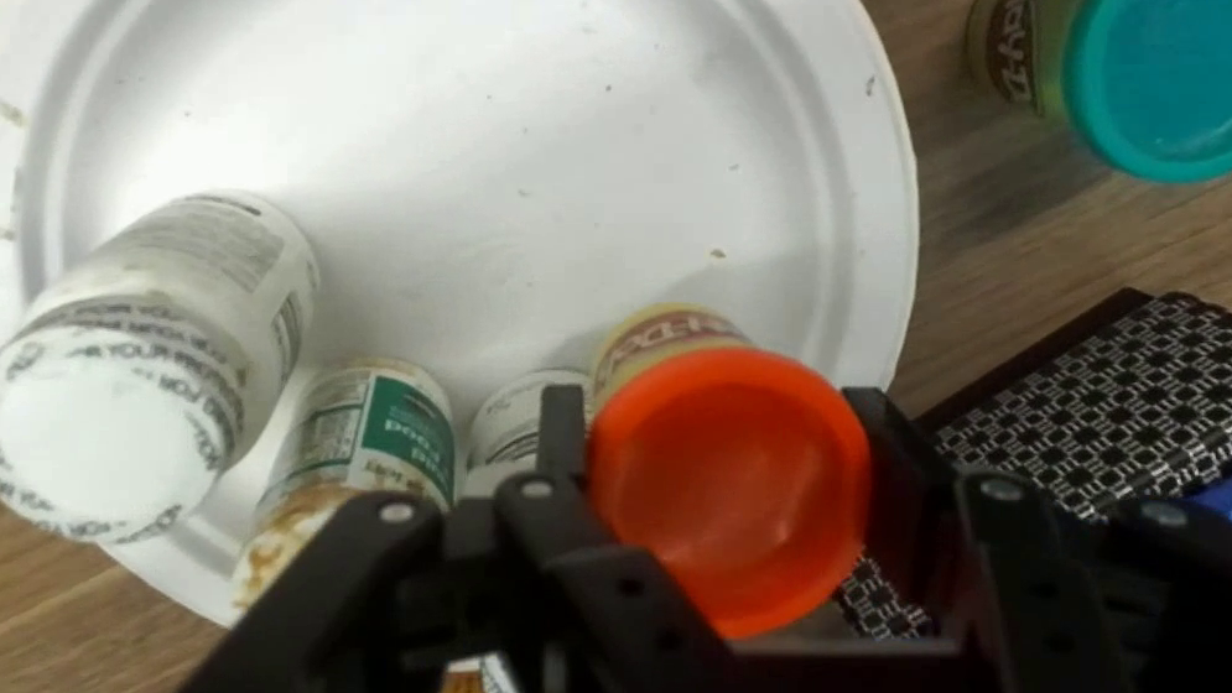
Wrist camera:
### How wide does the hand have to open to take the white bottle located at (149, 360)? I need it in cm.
Around 4.3 cm.

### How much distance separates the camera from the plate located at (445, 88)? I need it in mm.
Around 211 mm.

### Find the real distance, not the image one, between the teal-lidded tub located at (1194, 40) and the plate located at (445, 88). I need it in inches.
Around 6.0 in.

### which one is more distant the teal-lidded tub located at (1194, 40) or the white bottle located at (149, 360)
The teal-lidded tub.

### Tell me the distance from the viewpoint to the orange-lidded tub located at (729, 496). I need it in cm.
Around 15.0 cm.

